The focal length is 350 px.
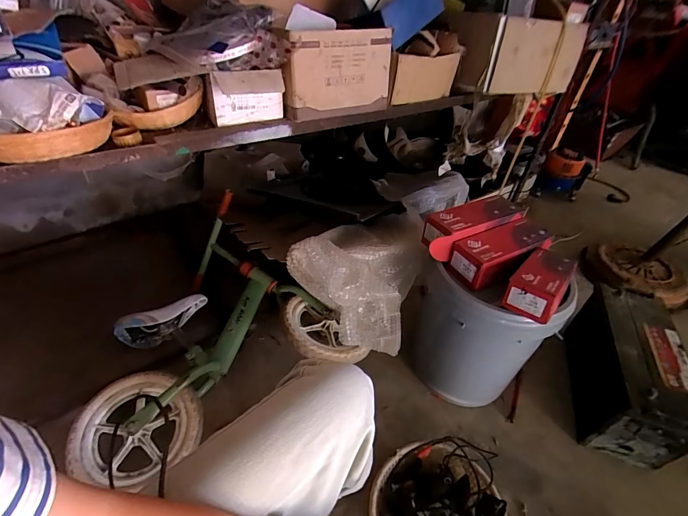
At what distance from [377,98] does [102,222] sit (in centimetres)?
115.1

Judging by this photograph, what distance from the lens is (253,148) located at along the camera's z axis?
133.0 centimetres

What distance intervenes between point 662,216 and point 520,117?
115.1 centimetres

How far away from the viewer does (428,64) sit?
88.4cm

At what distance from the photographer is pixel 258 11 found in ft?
2.322

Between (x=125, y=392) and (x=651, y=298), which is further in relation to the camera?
(x=651, y=298)

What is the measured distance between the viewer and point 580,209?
1.688 m

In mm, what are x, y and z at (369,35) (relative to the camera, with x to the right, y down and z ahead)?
(53, -463, 734)

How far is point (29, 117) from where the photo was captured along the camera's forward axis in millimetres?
513

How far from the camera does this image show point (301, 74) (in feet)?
2.322

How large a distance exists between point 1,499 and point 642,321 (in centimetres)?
118.6

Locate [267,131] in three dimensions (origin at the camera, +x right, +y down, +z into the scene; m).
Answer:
(-0.156, -0.258, 0.722)

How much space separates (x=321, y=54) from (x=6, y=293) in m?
1.199

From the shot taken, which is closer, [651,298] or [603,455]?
[603,455]

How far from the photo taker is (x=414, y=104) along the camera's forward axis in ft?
3.059

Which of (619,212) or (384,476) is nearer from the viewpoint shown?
(384,476)

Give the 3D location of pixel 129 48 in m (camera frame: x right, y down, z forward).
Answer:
(-0.461, -0.450, 0.758)

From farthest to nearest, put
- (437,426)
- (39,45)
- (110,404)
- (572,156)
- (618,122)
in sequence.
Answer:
(618,122) → (572,156) → (437,426) → (110,404) → (39,45)

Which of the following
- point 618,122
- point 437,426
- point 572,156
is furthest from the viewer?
point 618,122

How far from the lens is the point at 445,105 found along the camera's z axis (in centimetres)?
100.1

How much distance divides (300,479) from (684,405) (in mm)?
817

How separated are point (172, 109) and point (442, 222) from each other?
581 mm

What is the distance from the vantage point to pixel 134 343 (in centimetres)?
92.7
